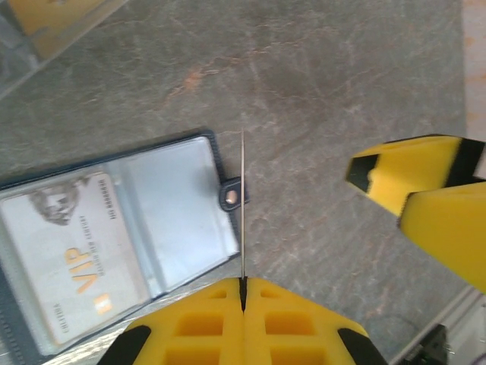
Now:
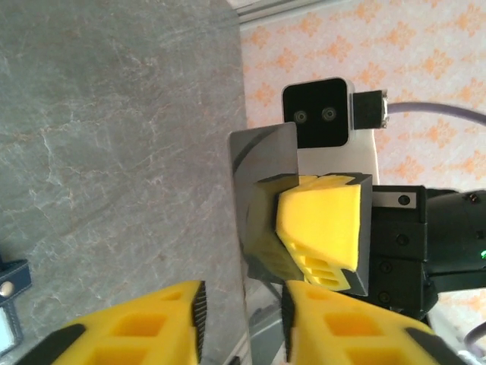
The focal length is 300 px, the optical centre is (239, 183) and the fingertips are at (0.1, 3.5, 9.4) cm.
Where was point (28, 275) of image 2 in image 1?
[246, 191]
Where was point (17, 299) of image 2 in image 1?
[237, 213]
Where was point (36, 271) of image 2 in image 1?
[250, 191]
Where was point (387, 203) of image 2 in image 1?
out of view
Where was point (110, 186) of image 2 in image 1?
[309, 113]
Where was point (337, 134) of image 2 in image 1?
out of view
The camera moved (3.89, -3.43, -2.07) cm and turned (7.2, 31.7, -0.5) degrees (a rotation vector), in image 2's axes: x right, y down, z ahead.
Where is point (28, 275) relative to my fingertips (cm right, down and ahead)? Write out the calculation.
Match in image 1: (246, 191)
Lens distortion: small
Corrected for the turn = (246, 191) rotated by (-7.2, -31.7, 0.5) degrees = (62, 234)
Shift in y = 234 - 275 = -41 px
Pixels from centre = 234 - 183 = 51 px
Depth = (focal length * move down - pixels from centre * move ahead) / shift = (300 * (-3.43) - 51 * (-2.07)) / (-41) = (-1029 - (-105.57)) / (-41) = -923.43 / (-41) = 22.5 cm
Right of the camera ~ -16.0 cm
Down from the camera ~ 7.0 cm
From the fingertips = (right, down, depth) - fingertips = (-16.0, 7.0, 22.5) - (0.1, 3.5, 9.4) = (-16.1, 3.5, 13.1) cm
Between the fingers? no
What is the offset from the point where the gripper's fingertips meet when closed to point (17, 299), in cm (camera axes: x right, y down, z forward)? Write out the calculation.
Match in image 1: (237, 213)
Lens distortion: small
Corrected for the turn = (237, 213) rotated by (-7.2, -31.7, 0.5) degrees = (48, 261)
Shift in y = 261 - 299 = -38 px
Pixels from centre = 261 - 183 = 78 px
Depth = (focal length * move down - pixels from centre * move ahead) / shift = (300 * (-3.43) - 78 * (-2.07)) / (-38) = (-1029 - (-161.46)) / (-38) = -867.54 / (-38) = 22.8 cm
Right of the camera ~ -17.0 cm
Down from the camera ~ 9.0 cm
From the fingertips = (right, down, depth) - fingertips = (-17.0, 9.0, 22.8) - (0.1, 3.5, 9.4) = (-17.1, 5.5, 13.4) cm
Between the fingers? no
